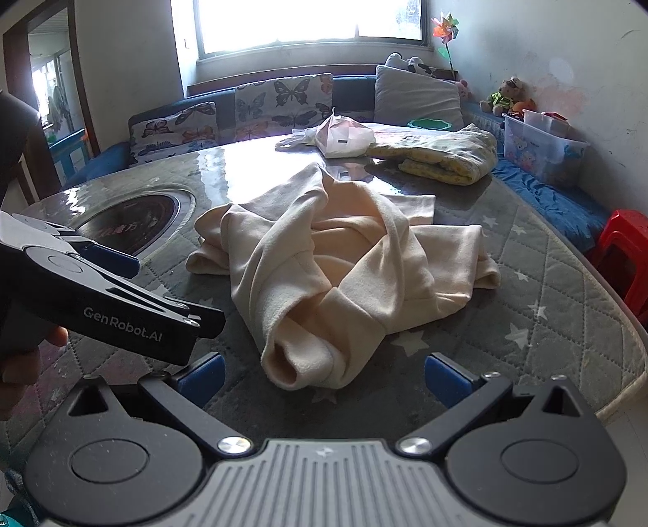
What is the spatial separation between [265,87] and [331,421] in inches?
74.68

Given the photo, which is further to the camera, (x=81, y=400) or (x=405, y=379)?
(x=405, y=379)

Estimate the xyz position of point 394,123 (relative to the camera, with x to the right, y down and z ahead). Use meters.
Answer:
(0.432, -0.864, 1.739)

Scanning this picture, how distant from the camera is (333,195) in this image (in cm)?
30.7

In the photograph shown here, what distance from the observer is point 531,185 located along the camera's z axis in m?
1.097

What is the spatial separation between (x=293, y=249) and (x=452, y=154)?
0.981 ft

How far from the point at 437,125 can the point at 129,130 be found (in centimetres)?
193.1

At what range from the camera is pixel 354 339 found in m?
0.176

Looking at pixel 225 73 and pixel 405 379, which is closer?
pixel 405 379

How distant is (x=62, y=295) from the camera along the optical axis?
0.094 m

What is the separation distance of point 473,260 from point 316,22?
9.263ft

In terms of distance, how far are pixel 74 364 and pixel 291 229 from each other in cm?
22.3

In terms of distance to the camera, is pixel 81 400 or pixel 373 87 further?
pixel 373 87

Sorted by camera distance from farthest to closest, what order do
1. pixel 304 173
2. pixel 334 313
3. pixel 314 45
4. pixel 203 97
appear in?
pixel 314 45 > pixel 203 97 > pixel 304 173 > pixel 334 313

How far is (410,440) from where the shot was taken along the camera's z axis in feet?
0.187

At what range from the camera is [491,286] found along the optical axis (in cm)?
23.3

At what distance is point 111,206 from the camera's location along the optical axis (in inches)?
18.02

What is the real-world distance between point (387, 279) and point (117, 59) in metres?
2.378

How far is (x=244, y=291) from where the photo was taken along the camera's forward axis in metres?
0.207

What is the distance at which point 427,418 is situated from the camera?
0.157 metres

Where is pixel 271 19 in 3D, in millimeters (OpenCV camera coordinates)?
(-451, -2121, 2034)

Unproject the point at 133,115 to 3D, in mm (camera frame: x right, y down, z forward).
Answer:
(-1327, -1063, 1691)

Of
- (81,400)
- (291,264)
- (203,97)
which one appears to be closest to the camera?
(81,400)
